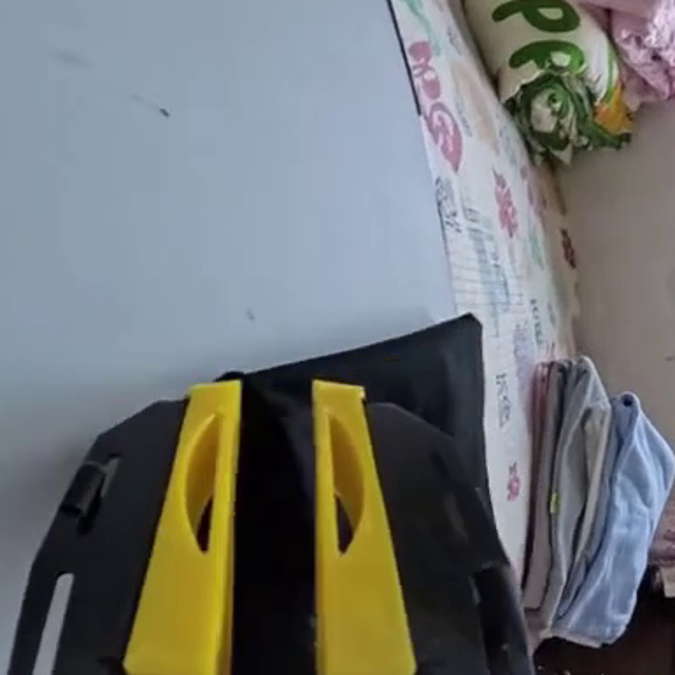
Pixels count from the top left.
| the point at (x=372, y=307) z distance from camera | 440 millimetres |
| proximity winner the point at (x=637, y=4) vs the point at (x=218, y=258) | the point at (x=218, y=258) |
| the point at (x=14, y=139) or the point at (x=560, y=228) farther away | the point at (x=560, y=228) |
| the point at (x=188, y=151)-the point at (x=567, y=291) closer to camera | the point at (x=188, y=151) |
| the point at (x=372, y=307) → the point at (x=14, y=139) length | 316 millimetres |
